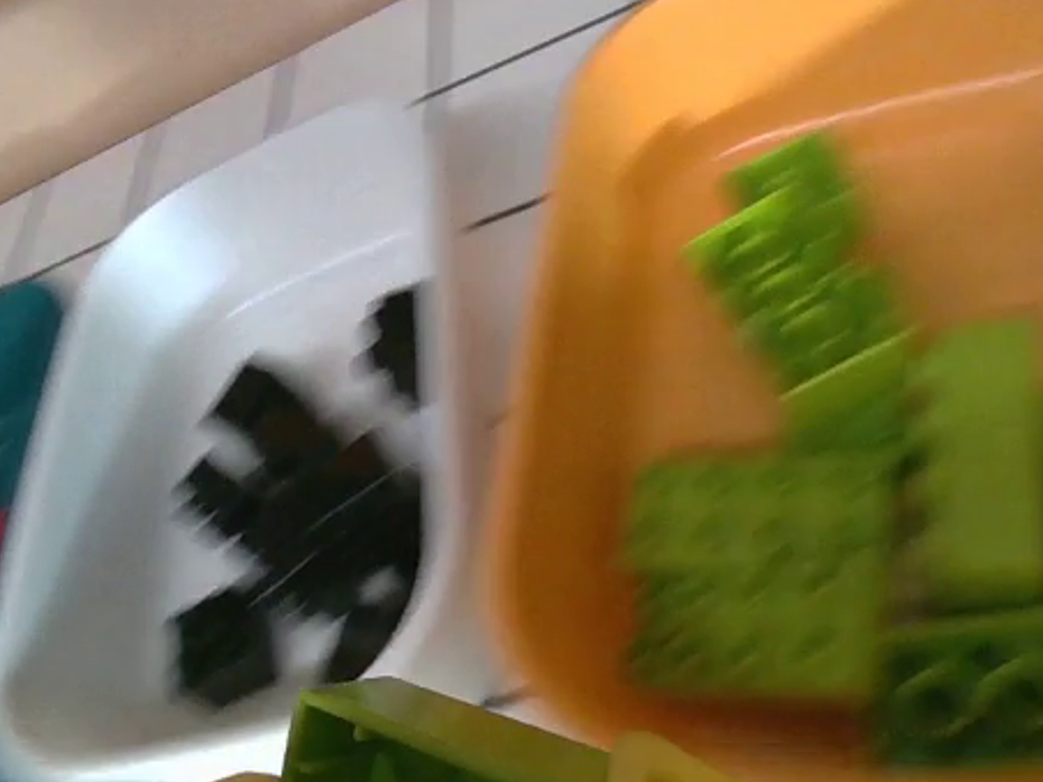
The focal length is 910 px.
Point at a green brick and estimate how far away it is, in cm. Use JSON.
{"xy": [758, 552], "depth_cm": 22.1}
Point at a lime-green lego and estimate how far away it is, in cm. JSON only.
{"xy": [988, 540], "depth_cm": 18.8}
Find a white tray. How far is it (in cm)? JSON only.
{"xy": [268, 257], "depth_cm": 39.4}
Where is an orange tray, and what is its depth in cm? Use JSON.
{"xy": [968, 44], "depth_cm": 26.9}
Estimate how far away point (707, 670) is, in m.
0.213
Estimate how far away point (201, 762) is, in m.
0.224
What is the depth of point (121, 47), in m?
0.536
